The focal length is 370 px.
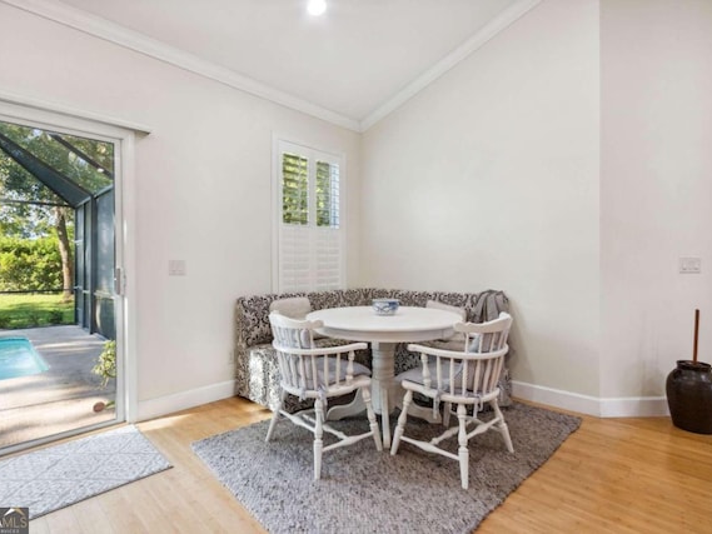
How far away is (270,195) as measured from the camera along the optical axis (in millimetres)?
3501

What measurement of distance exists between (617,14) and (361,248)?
300cm

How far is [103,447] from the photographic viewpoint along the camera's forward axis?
2277 mm

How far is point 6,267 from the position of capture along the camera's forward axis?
2.21 m

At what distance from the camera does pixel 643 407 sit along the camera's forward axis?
2.81 meters

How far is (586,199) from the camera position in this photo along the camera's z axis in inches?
112

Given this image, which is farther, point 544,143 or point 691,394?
point 544,143

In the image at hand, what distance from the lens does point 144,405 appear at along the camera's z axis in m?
2.69

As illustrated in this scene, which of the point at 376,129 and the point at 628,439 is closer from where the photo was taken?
the point at 628,439

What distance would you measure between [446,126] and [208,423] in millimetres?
3325

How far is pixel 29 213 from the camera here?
228 cm

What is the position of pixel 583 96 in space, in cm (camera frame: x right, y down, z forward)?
(170, -127, 283)

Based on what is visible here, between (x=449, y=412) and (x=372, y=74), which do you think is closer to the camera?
(x=449, y=412)

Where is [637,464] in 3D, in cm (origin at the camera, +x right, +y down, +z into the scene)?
(157, 110, 212)

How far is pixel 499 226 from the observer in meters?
3.32

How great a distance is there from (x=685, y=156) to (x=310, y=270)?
3196mm

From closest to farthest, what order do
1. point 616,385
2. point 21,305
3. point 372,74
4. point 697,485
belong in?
point 697,485, point 21,305, point 616,385, point 372,74

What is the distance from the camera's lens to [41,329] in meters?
2.37

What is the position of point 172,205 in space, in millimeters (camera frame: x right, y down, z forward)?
(-1412, -471, 2846)

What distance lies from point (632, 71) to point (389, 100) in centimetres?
217

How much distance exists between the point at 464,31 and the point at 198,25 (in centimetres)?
222

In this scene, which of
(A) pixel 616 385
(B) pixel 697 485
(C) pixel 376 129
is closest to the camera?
(B) pixel 697 485

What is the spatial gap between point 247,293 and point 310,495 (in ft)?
6.26
